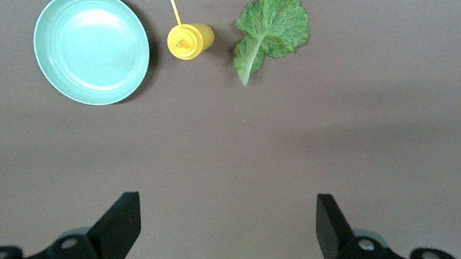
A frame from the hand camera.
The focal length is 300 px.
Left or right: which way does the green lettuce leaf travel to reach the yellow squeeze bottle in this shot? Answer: Left.
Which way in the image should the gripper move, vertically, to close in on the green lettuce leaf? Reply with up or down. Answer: Up.
